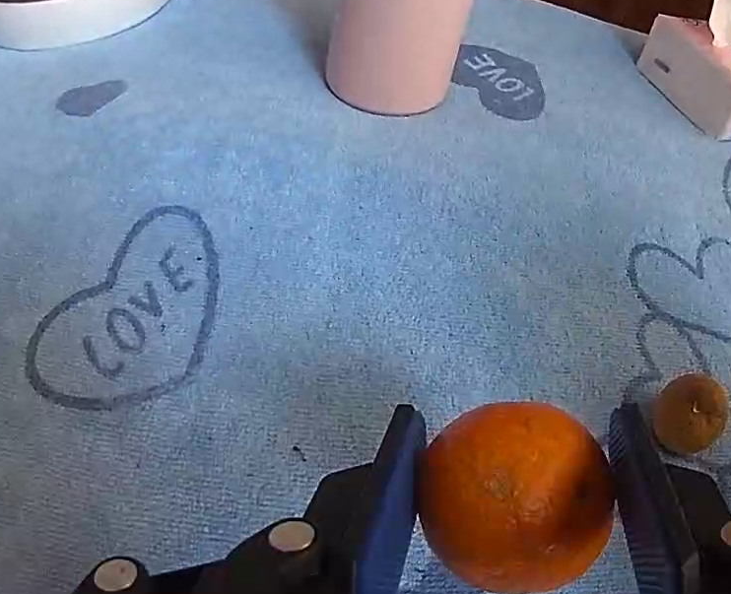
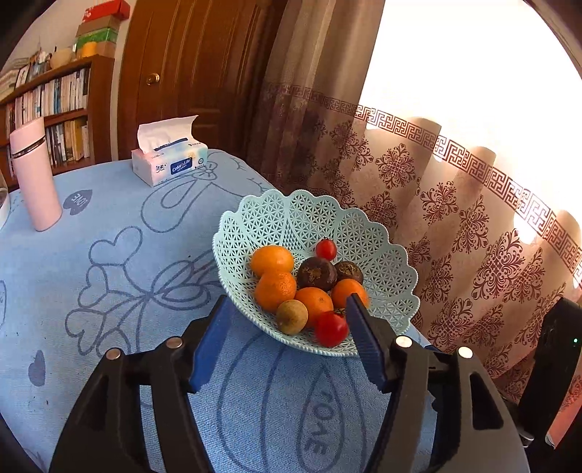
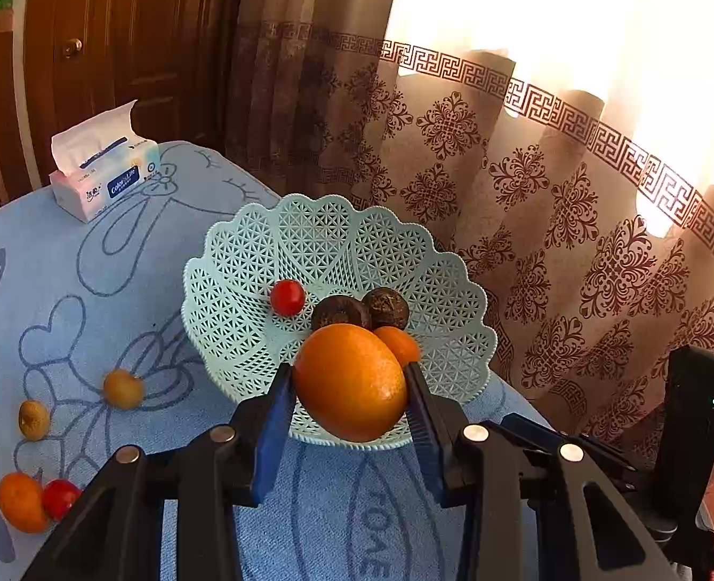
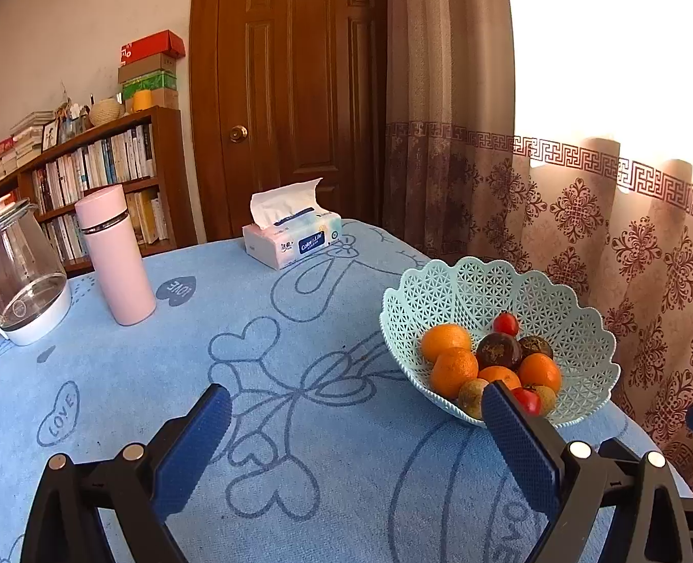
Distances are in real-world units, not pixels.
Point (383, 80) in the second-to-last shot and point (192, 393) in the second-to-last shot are 683 mm apart.
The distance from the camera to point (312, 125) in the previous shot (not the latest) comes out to 845 mm.
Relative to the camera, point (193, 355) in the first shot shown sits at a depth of 179 mm.
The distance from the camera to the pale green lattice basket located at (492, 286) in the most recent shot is 316 mm.
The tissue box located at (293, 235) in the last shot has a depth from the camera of 425 mm.
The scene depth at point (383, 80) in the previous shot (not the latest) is 600 mm.
